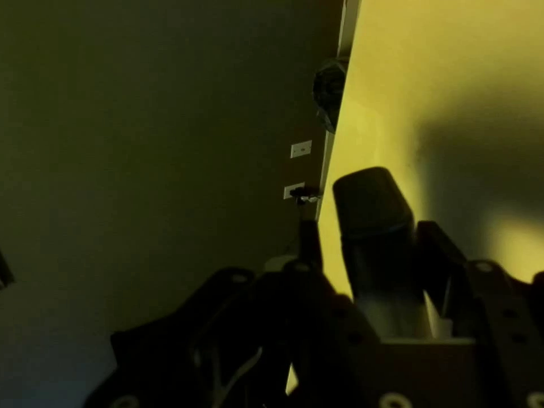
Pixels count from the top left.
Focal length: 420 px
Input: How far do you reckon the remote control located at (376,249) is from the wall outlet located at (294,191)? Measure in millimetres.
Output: 1881
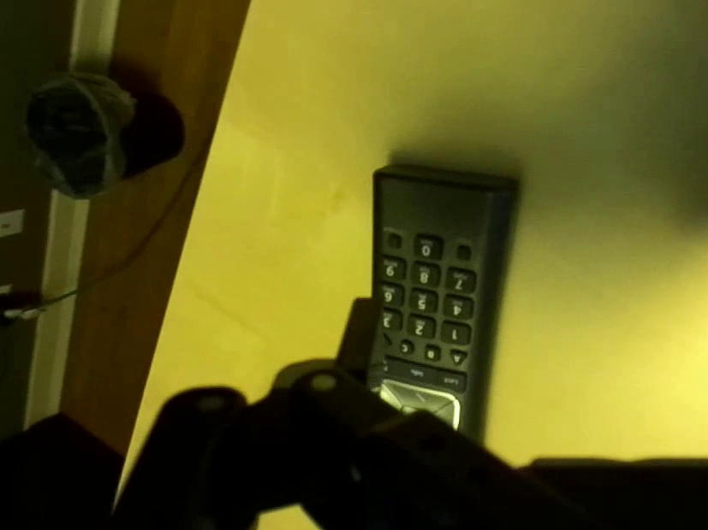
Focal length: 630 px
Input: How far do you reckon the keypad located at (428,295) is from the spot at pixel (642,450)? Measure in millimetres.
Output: 101
